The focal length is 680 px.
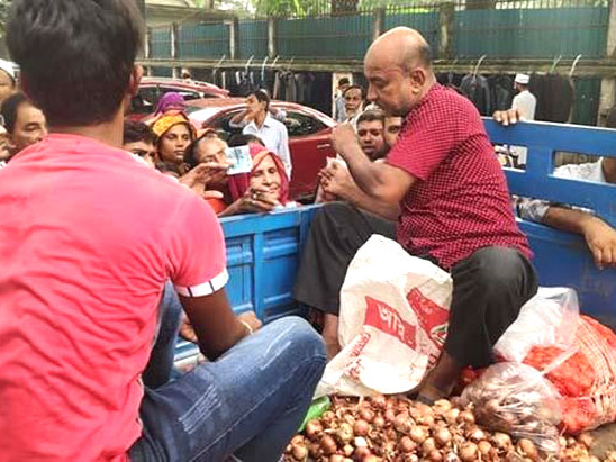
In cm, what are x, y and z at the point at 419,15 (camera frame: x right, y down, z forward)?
(217, -419, 1323)

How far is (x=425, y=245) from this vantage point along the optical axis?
259 centimetres

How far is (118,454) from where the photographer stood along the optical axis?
1.31m

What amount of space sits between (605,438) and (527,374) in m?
0.36

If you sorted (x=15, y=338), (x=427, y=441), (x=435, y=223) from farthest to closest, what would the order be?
(x=435, y=223)
(x=427, y=441)
(x=15, y=338)

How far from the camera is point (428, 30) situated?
13.0m

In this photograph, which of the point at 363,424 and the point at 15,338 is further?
the point at 363,424

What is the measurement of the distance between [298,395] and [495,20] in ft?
37.9

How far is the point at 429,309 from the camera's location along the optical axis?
246 cm

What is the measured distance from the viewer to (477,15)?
12215 millimetres

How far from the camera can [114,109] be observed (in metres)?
1.32

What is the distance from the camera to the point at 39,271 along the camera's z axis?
1162 millimetres

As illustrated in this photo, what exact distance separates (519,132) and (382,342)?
3.55ft

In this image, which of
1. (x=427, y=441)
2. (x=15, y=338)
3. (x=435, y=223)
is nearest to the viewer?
(x=15, y=338)

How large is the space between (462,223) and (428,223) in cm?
13

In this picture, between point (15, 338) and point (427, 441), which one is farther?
point (427, 441)

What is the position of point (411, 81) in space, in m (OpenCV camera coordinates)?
(0.40, -0.57, 2.60)

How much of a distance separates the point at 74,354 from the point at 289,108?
7.09 meters

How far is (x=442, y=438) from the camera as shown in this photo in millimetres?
2105

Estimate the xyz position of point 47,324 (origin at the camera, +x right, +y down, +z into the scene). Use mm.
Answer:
(-453, 162, 1159)

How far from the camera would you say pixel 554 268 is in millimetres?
2749

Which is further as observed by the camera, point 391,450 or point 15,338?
point 391,450

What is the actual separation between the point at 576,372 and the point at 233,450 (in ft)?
4.36
